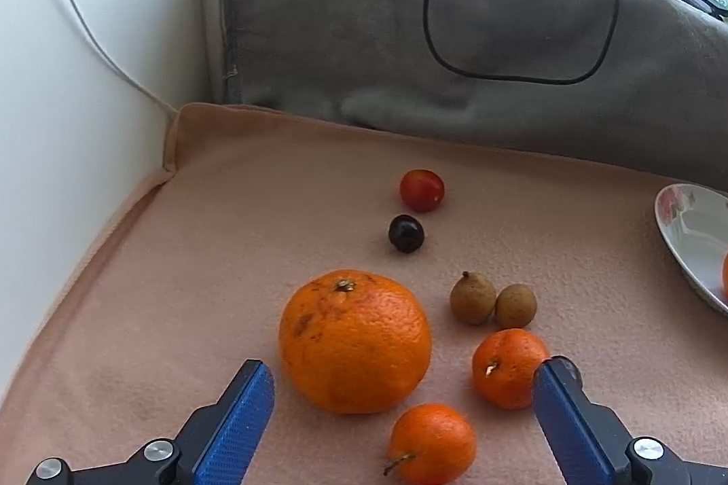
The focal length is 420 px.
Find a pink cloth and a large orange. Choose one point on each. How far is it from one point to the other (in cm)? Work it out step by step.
Pink cloth: pixel (262, 203), depth ≈ 29.9 cm
Large orange: pixel (352, 331), depth ≈ 17.0 cm
Offset in the image plane ≈ 11.0 cm
Depth offset = 29.9 - 17.0 = 12.9 cm
Total distance = sqrt(offset in the image plane^2 + depth offset^2) = sqrt(11.0^2 + 12.9^2) = 17.0 cm
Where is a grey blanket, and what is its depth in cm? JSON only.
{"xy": [322, 7], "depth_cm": 30.3}
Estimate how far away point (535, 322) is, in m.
0.24
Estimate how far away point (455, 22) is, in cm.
29.1
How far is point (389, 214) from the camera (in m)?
0.30
